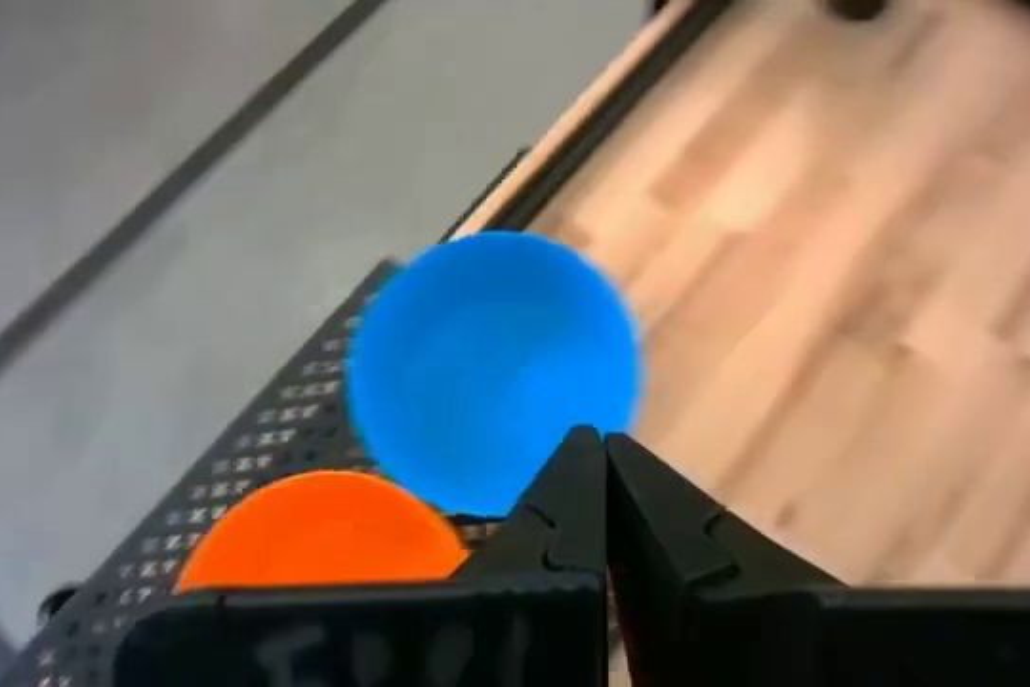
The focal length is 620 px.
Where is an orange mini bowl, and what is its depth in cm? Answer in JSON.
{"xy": [332, 527], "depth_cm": 26.1}
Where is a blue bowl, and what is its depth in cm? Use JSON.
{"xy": [494, 355], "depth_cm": 30.2}
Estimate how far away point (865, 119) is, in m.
0.496
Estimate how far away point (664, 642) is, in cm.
6.9
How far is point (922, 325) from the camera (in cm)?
44.3
